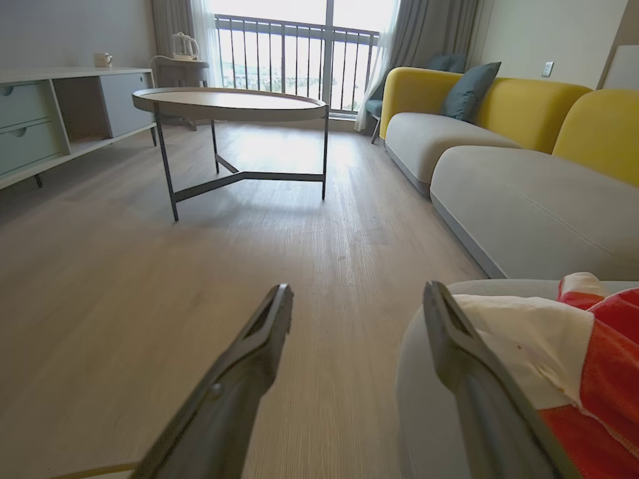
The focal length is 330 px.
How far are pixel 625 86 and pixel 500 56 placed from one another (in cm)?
144.9

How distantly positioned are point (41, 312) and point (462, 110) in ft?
8.226

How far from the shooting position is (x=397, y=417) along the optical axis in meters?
0.652

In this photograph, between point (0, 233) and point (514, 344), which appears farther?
point (0, 233)

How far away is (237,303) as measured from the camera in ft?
3.168

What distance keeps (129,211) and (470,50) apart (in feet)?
11.523

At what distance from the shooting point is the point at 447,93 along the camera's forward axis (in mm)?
2583

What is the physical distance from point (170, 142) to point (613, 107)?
271.6cm

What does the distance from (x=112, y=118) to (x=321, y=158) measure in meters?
1.260

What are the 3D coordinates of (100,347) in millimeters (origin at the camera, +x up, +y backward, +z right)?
(-255, -814, -516)

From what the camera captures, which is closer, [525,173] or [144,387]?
[144,387]

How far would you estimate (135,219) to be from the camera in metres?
1.426

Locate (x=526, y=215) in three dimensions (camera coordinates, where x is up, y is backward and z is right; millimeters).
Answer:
(67, -850, 568)

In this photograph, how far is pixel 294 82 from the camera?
142.00 inches

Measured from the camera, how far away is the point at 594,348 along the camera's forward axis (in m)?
0.222

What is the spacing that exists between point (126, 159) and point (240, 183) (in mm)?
841

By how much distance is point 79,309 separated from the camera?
0.926 meters

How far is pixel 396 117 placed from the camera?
2.499 meters

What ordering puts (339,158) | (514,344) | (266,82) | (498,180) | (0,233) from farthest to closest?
(266,82), (339,158), (0,233), (498,180), (514,344)

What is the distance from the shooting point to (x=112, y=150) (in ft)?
7.607

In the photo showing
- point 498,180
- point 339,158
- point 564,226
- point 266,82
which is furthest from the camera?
point 266,82

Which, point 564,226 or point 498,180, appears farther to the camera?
point 498,180

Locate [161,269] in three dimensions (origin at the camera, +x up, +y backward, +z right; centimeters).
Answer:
(-9.7, -110.5, -50.6)
